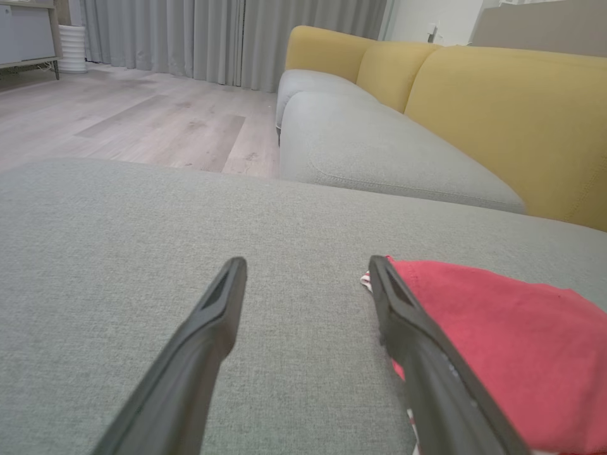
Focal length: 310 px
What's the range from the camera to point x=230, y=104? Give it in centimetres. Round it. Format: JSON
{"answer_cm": 265}
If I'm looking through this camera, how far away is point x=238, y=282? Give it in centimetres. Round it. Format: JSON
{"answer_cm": 9}
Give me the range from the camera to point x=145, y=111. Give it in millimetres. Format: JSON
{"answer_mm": 2016}
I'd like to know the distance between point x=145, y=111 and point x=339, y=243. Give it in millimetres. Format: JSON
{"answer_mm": 2147}
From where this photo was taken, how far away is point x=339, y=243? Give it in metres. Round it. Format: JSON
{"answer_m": 0.32}
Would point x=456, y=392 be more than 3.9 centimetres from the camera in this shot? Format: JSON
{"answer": true}
